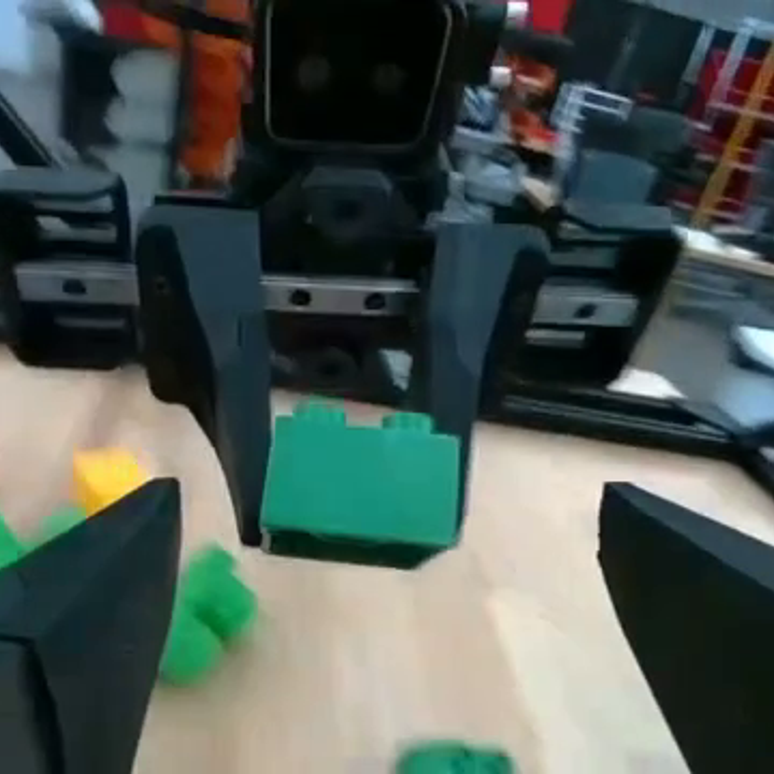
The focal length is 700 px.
<question>In the approach direction, what's the distance between the fingertips and the yellow brick at [108, 476] (cm)? Digits only.</question>
<answer>23.9</answer>
<question>In which lateral direction, left or right, does the yellow brick at [108, 476] sit relative to the gripper?</question>
<answer>left</answer>
<question>Tell me the sideways distance I'd have to cover to line up with the green brick at [362, 482]. [cm]</question>
<answer>0.5 to the left</answer>
